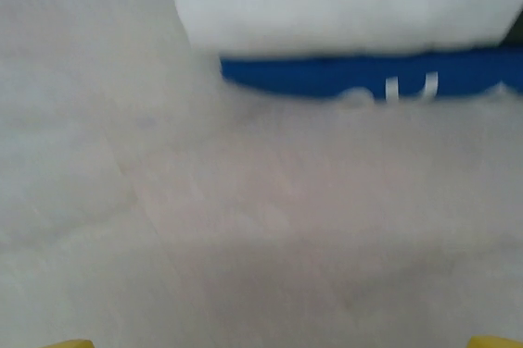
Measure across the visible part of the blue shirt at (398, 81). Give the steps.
Real size: about 2.3 cm
Endpoints: (397, 56), (399, 97)
Size in pixels = sqrt((399 - 397)^2 + (97 - 56)^2) = 41 px
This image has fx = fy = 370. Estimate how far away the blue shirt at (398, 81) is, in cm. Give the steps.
Distance from the camera = focal length * real size / size in pixels = 370 * 2.3 / 41 = 20.8 cm
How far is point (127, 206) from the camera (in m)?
0.187
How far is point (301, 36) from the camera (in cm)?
18.6
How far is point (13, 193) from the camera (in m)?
0.193
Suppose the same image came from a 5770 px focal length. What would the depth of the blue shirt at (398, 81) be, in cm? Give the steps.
Distance from the camera = focal length * real size / size in pixels = 5770 * 2.3 / 41 = 323.7 cm
